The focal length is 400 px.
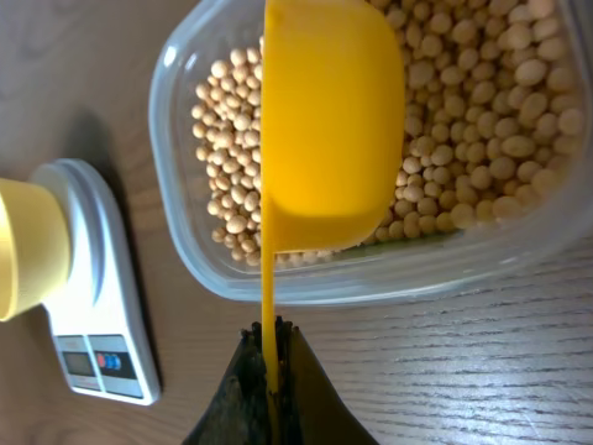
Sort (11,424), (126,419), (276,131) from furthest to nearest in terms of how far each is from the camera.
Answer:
1. (11,424)
2. (126,419)
3. (276,131)

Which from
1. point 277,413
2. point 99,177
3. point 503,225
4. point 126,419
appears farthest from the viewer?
point 126,419

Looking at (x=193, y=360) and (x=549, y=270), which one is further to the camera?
(x=193, y=360)

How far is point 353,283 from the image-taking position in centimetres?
13.1

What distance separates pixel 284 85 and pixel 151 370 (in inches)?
11.54

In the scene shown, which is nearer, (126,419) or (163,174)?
(163,174)

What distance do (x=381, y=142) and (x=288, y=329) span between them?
0.158ft

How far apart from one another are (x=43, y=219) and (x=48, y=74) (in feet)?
0.627

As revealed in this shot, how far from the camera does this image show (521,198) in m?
0.113

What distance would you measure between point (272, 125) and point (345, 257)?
67mm

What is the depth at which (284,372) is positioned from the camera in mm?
73

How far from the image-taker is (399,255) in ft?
0.409

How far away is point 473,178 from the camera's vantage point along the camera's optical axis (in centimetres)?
12.4

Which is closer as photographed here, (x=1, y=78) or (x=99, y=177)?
(x=99, y=177)

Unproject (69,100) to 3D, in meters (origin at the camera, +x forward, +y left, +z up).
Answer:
(0.369, 0.220, 0.118)

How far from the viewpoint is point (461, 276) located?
112mm

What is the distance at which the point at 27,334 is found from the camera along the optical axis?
1.625 feet

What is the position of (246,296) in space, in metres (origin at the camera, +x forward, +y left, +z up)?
(0.151, 0.019, -0.028)

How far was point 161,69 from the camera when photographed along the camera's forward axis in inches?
6.64

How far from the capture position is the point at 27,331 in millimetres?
495

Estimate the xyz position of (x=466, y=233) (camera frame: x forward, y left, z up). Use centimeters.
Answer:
(12.0, -4.9, -0.3)

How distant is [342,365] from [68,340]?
29.4 centimetres

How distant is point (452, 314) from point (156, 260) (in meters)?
0.219
